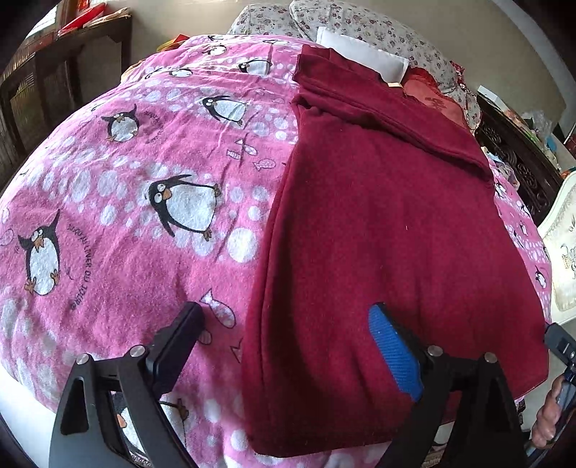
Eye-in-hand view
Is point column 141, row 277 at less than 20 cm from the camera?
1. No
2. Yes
2
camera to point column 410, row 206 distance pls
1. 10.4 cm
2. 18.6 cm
2
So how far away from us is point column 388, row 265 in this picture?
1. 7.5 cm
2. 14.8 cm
2
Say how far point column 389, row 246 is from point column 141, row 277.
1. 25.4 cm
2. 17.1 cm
2
